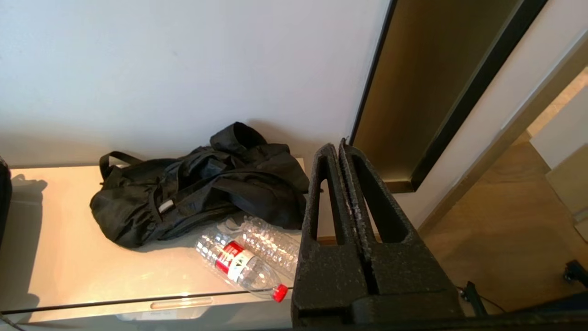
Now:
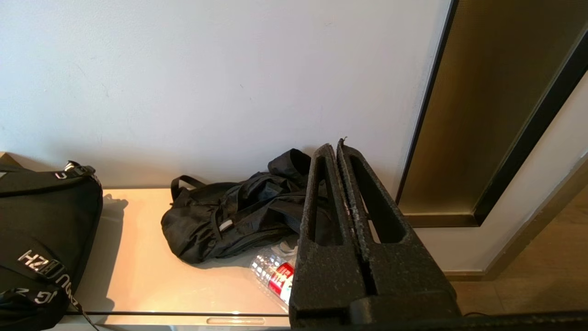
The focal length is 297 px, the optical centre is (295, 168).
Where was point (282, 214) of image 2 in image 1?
[227, 193]
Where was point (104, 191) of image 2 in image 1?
[14, 171]
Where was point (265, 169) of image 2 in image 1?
[207, 143]
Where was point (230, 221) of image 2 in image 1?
[171, 202]
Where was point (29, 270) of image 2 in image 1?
out of view
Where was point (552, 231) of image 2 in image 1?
[472, 190]
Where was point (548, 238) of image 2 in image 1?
[469, 197]
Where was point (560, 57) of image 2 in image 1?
[492, 36]
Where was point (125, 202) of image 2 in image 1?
[43, 183]
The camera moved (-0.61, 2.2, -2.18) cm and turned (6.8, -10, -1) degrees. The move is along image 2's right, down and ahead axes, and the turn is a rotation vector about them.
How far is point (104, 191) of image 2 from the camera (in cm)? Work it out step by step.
Match in image 1: (14, 171)
Lens distortion: small
Without the rotation = (14, 171) rotated by (-6.8, 10, 1) degrees = (97, 200)
Shift in y = 200 − 191 = 9 px, too small to triangulate
Depth by eye ≈ 87.2 cm
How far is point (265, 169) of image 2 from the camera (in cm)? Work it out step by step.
Match in image 1: (207, 143)
Lens distortion: small
Without the rotation = (207, 143) rotated by (-6.8, 10, 1) degrees = (261, 178)
Shift in y = 178 − 169 = 9 px, too small to triangulate
Depth by eye ≈ 79.7 cm
